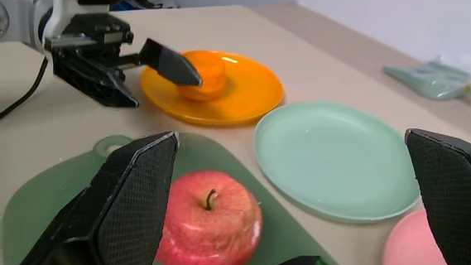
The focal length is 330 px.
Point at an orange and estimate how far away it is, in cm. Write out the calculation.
Position in the image: (209, 65)
Opposite edges: (202, 50), (202, 100)
Apparent span = 100 - 50 = 50 px
Real span: about 7.1 cm
Depth = focal length * real span / apparent span = 330 * 7.1 / 50 = 46.9 cm
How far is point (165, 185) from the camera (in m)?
0.089
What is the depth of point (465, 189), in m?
0.072
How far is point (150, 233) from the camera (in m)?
0.077
